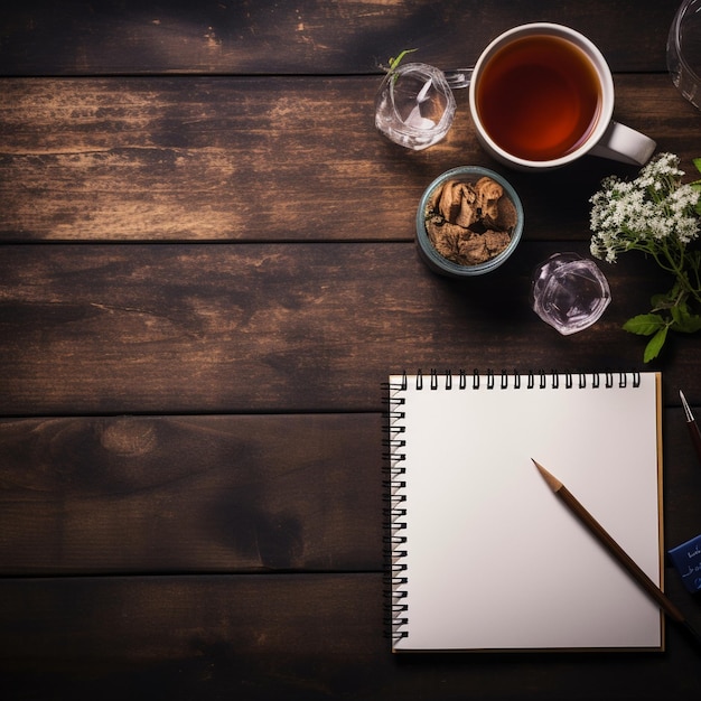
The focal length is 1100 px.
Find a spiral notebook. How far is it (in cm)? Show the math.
Position in the image: (512, 515)
Opposite edges: (492, 650), (552, 374)
Size in pixels = sqrt((552 - 492)**2 + (650 - 374)**2) = 282 px
True size ~ 17.2 cm
Depth = focal length * true size / size in pixels = 1100 * 17.2 / 282 = 67.1 cm
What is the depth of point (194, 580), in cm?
67.1
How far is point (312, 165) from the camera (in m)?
0.674
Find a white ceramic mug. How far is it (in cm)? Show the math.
Position in the image: (548, 101)
Opposite edges: (478, 61), (648, 157)
Size in pixels = sqrt((648 - 478)**2 + (157 - 61)**2) = 195 px
True size ~ 11.4 cm
Depth = focal length * true size / size in pixels = 1100 * 11.4 / 195 = 64.3 cm
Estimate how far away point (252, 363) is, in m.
0.674
